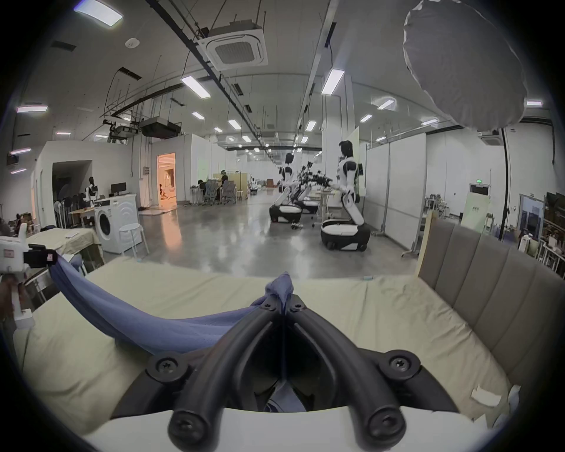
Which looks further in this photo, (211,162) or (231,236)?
(211,162)

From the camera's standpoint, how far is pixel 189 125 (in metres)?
7.036

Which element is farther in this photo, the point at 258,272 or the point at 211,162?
the point at 211,162

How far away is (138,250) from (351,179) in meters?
3.327

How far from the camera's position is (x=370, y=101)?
17.244ft

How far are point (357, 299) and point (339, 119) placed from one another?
6.244 meters

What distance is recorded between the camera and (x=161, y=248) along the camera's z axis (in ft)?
7.276

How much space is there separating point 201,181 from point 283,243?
18.233 ft

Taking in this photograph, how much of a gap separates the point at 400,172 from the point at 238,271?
2.898 meters

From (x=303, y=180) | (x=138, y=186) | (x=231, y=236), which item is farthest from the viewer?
(x=138, y=186)

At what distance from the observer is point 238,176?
727.7cm

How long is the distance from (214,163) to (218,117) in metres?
2.486

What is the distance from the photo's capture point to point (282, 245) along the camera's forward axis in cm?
255.1

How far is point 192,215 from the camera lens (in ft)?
14.946

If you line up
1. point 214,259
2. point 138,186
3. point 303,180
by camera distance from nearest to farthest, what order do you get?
point 214,259
point 303,180
point 138,186

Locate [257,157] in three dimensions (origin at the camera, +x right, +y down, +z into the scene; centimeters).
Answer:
(-119.2, -332.3, 767.3)

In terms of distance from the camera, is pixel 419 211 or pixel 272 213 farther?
pixel 272 213

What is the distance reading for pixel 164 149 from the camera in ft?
19.376

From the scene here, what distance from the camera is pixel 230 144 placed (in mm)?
7445

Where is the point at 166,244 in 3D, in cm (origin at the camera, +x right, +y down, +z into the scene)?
(-194.7, 31.2, 238.8)

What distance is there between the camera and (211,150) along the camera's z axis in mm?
7328

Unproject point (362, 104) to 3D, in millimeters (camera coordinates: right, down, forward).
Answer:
(3547, -5388, 5570)

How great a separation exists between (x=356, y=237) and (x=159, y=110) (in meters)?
9.176
